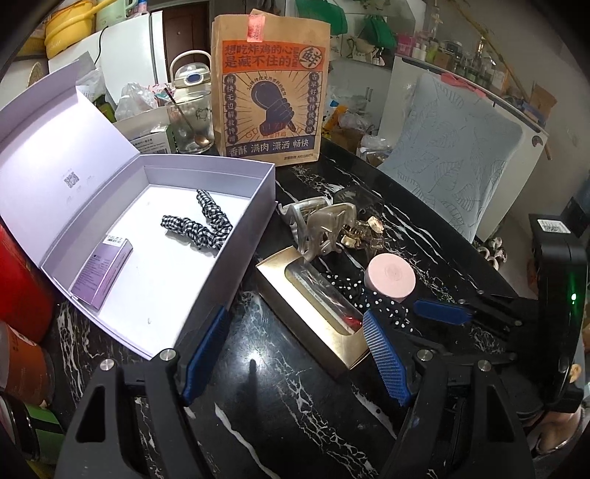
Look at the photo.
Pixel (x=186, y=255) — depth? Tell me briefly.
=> Close to 21.9 centimeters.
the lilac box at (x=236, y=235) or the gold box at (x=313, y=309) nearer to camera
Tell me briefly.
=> The gold box.
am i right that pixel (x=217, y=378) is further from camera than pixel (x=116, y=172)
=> No
